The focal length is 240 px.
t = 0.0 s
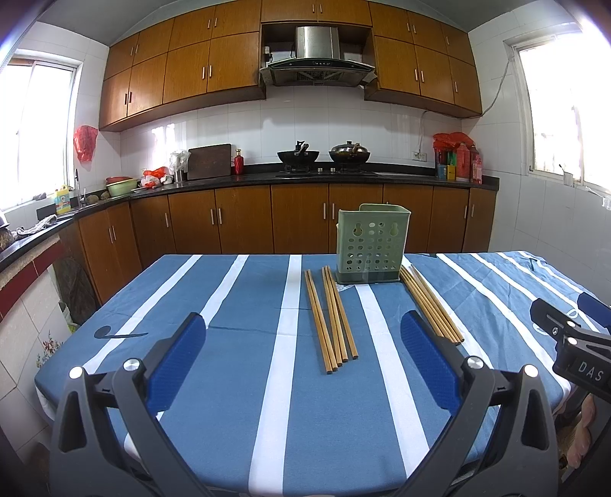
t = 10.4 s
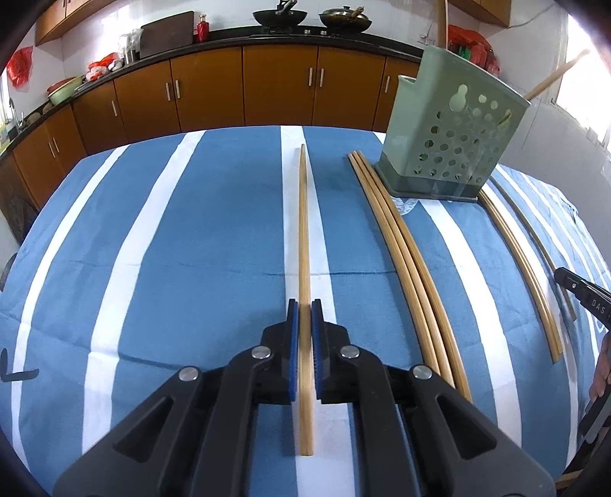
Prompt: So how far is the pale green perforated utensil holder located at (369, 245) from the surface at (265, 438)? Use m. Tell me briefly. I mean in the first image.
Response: Close to 0.343 m.

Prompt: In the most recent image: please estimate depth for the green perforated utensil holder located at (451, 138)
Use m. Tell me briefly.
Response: Approximately 0.154 m.

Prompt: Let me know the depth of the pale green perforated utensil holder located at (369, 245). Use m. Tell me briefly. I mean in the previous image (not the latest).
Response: Looks like 0.409 m.

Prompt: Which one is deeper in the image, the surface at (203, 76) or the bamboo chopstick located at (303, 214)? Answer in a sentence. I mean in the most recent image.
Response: The surface at (203, 76) is the farther one.

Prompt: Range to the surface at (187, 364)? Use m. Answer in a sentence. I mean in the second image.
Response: The surface at (187, 364) sits about 0.102 m away.

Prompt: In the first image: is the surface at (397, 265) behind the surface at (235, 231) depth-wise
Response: Nope

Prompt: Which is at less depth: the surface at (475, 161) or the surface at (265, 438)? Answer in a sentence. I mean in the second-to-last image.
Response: The surface at (265, 438) is closer to the camera.

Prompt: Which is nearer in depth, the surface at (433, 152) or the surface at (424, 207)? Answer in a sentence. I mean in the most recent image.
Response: The surface at (433, 152) is closer.

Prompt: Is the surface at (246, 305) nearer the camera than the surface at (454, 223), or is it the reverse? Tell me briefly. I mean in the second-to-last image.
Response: Going with the surface at (246, 305).

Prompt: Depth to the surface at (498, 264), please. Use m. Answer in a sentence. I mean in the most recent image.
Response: The surface at (498, 264) sits about 0.161 m away.

